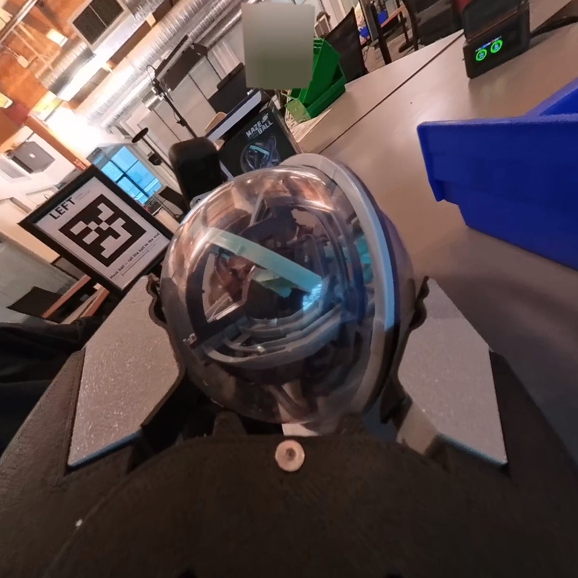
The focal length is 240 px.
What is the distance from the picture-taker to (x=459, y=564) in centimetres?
3.8

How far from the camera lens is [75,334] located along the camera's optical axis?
1.151ft

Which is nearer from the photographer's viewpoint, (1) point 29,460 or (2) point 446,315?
(1) point 29,460

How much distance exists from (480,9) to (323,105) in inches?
31.27

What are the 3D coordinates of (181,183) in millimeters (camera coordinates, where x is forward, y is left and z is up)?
(242, 107, 105)

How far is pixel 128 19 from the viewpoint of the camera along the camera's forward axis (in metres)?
3.137

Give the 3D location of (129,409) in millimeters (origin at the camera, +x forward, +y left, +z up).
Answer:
(62, 41, -31)

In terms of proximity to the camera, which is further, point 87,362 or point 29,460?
point 87,362

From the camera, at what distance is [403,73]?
685mm

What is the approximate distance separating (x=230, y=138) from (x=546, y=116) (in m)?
0.607

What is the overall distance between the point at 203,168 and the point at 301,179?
0.533 ft

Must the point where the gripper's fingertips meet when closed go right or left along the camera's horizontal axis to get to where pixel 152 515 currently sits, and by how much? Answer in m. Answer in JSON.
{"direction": "left", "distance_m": 0.023}

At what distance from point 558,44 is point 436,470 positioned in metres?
0.557

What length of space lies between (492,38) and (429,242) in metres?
0.398

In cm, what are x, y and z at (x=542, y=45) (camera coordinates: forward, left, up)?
(34.3, -35.8, 34.4)

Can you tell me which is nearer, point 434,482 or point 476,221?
point 434,482

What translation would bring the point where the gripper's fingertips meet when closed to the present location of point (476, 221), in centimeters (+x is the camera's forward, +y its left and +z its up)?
(4.5, -15.4, 4.1)

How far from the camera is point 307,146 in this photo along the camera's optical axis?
0.801m

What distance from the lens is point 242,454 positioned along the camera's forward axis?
0.050 meters

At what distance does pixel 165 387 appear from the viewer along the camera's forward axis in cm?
6.7

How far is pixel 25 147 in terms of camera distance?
4774 mm

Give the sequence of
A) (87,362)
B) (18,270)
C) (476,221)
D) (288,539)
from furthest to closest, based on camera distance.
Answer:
(18,270)
(476,221)
(87,362)
(288,539)

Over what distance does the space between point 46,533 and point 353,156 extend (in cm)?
58.1

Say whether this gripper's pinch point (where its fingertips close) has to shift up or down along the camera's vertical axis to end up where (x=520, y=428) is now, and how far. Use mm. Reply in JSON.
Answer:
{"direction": "down", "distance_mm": 48}

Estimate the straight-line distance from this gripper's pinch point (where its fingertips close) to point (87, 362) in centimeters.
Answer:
10.6

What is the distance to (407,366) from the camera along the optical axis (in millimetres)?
74

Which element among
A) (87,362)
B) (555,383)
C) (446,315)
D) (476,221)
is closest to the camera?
(87,362)
